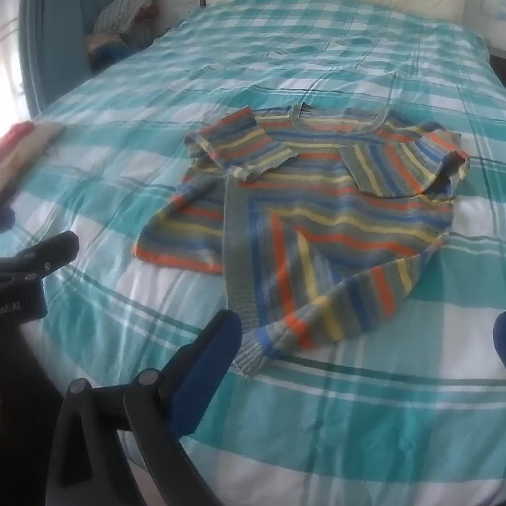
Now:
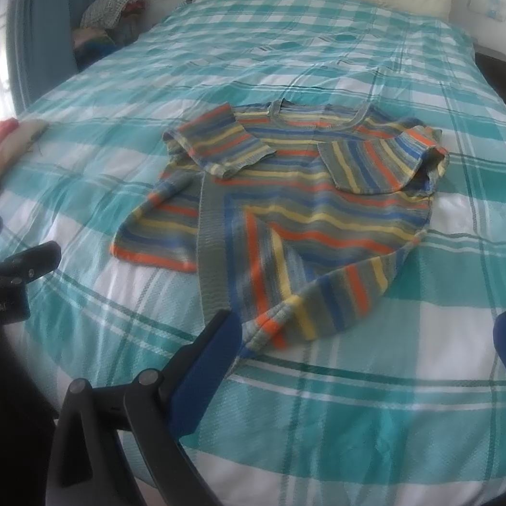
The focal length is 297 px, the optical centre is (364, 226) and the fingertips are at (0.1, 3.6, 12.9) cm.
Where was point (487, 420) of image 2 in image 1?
out of view
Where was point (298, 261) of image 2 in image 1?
[324, 264]
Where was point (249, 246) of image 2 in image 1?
[275, 248]
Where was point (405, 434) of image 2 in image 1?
[428, 433]
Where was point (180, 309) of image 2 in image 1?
[205, 310]
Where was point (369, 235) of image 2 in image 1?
[393, 237]
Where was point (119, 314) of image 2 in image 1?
[143, 315]
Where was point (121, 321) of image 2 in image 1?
[144, 322]
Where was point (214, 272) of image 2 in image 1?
[240, 274]
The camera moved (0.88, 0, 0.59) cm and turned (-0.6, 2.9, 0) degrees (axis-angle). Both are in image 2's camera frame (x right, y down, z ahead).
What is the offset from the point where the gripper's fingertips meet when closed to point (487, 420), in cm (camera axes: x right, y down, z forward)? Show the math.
Same point in image 1: out of view, so can't triangulate
Depth by eye ≈ 19.7 cm
Right of the camera ≈ 10.5 cm
Down from the camera ≈ 16.5 cm
From the fingertips = (right, down, depth) − fingertips = (10.5, 16.5, 19.7) − (0.1, 3.6, 12.9) = (10.4, 12.9, 6.8) cm
Would the fingertips close on that exact spot? no
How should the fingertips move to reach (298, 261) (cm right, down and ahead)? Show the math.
Same point in image 1: (324, 264)
Lens distortion: too large to triangulate
Depth by eye ≈ 25.6 cm
Right of the camera ≈ -5.9 cm
Down from the camera ≈ 3.1 cm
From the fingertips = (right, down, depth) − fingertips = (-5.9, 3.1, 25.6) − (0.1, 3.6, 12.9) = (-6.0, -0.5, 12.7) cm
Would the fingertips close on that exact spot? no
